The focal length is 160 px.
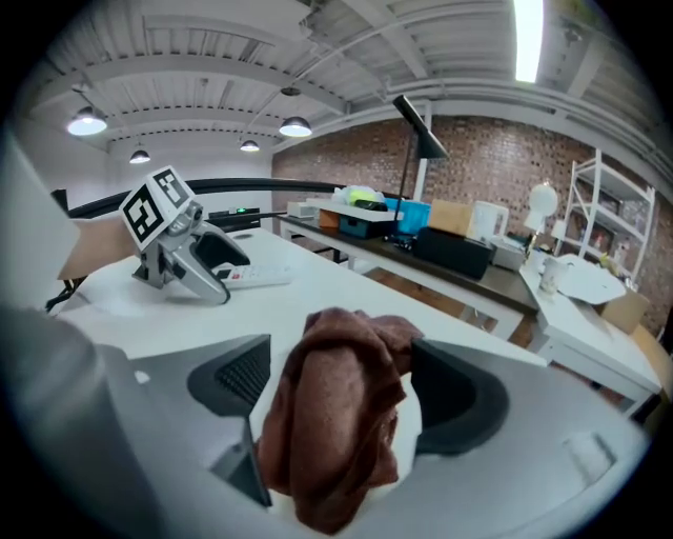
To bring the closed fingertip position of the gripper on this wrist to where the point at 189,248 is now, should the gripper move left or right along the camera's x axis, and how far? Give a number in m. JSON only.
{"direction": "left", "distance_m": 0.186}

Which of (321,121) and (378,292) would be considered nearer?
(378,292)

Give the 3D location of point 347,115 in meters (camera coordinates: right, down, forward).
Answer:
(0.211, -2.988, 2.510)

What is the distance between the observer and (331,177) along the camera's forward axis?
11.235 feet

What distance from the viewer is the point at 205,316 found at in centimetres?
15.8

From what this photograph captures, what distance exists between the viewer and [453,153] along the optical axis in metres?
1.65

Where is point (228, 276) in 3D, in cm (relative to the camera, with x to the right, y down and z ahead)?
(-17.5, 2.1, 22.6)

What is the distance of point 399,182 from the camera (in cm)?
239.0

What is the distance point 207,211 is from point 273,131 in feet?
11.86

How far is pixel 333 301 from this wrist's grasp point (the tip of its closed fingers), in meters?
0.11

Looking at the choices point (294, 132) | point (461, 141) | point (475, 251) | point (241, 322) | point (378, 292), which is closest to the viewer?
point (241, 322)

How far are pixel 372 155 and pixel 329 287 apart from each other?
10.384 feet

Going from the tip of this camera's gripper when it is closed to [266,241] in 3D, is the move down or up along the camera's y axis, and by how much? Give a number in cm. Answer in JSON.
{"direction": "up", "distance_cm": 11.4}

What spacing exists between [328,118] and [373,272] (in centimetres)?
379.2

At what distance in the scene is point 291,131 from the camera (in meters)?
2.10

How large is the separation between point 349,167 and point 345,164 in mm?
149

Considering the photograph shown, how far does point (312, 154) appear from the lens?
144.87 inches

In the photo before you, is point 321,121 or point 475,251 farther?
point 321,121

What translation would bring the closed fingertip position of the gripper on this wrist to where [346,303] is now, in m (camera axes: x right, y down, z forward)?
(0.020, 0.002, 0.104)

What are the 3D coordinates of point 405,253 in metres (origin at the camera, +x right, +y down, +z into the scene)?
(0.202, -0.030, 0.448)

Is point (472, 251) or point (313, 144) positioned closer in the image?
point (472, 251)

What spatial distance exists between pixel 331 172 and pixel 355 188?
329.2cm

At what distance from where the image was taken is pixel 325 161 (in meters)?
3.44

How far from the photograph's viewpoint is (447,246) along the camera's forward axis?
0.37 m

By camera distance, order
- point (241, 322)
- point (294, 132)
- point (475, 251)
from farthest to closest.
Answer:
point (294, 132) → point (475, 251) → point (241, 322)

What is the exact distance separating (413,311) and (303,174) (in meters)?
4.86

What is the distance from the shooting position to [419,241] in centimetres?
41.7
